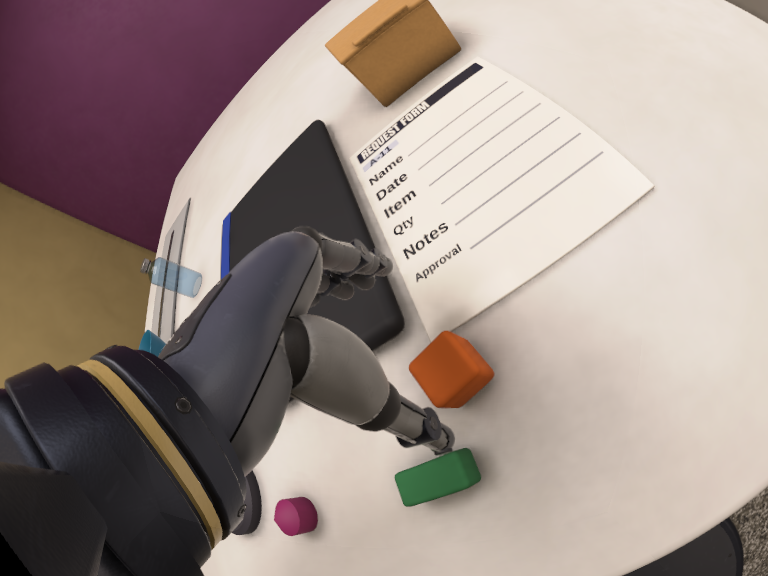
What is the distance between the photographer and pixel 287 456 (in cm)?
31.8

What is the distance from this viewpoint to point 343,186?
370 mm

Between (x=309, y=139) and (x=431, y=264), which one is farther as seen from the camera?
(x=309, y=139)

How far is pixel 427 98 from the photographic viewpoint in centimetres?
36.2

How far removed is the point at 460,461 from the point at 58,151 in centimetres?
284.0

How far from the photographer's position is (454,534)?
0.638 ft

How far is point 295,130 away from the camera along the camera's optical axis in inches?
22.38

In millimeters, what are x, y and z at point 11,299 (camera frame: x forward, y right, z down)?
(1128, -2370, 73)

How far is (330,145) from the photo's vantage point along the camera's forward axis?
0.429 meters

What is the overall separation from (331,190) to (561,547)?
40.7 centimetres

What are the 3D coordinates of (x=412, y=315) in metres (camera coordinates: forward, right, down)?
(0.282, 0.024, 0.024)

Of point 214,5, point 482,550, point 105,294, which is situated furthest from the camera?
point 105,294

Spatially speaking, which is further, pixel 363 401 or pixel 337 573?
pixel 337 573

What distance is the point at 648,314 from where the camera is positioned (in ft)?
0.551

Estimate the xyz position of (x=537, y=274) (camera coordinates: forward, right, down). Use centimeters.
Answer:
(22.4, 11.2, -1.0)

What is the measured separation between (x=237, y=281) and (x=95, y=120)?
8.249ft

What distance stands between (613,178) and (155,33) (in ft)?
7.447

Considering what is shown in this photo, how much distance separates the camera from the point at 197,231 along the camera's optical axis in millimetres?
746

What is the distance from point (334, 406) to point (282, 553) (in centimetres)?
32.9

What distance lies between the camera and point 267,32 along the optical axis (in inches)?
57.76

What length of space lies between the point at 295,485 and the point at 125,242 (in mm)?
2888

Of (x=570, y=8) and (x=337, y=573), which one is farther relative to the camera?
(x=570, y=8)

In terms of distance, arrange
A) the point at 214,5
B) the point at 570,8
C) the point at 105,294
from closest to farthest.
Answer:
the point at 570,8, the point at 214,5, the point at 105,294
